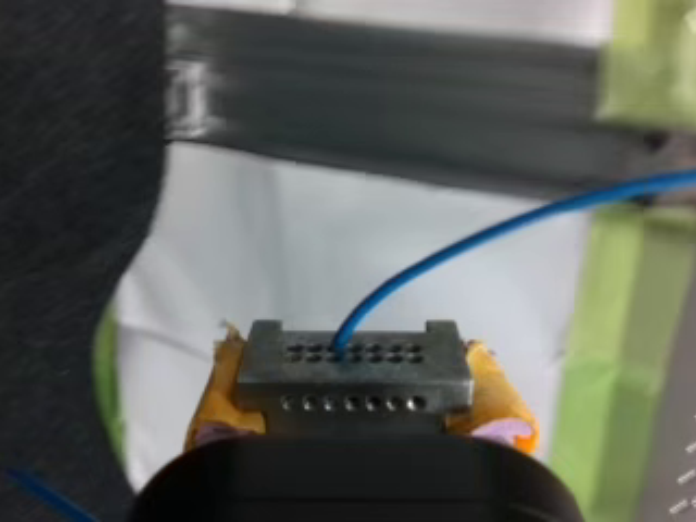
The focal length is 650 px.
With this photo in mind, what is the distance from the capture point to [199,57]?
0.460 metres

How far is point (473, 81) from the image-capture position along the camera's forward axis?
1.198 feet

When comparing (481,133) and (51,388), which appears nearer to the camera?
(481,133)

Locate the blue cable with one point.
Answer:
(486,231)

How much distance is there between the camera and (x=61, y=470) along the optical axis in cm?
56.1

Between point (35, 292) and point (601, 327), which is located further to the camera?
point (35, 292)

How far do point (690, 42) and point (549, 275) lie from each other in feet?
0.429

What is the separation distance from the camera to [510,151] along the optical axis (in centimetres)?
36.3

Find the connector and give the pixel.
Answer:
[353, 364]

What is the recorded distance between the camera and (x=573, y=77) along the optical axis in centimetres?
33.8

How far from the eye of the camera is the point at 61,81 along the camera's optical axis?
41.4cm

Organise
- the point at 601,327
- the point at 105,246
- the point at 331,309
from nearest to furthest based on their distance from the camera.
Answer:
the point at 601,327 < the point at 331,309 < the point at 105,246

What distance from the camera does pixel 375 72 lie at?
15.49 inches

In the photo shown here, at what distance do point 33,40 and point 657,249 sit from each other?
37.1 cm

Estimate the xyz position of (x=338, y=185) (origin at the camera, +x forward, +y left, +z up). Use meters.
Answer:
(0.423, 0.006, 0.048)

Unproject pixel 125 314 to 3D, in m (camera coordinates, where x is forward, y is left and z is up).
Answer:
(0.574, 0.196, -0.047)

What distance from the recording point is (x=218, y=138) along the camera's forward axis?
1.533 ft

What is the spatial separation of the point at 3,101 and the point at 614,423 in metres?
0.399

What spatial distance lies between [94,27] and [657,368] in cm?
38.9
